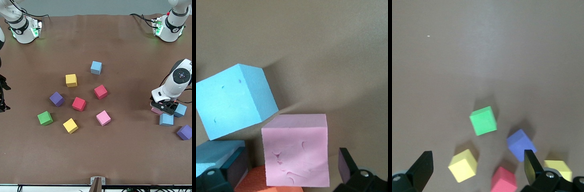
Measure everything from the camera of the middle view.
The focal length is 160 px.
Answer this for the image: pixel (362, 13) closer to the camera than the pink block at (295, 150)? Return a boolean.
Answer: False
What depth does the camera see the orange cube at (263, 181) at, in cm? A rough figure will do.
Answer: 18
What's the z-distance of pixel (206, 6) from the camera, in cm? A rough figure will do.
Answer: 21
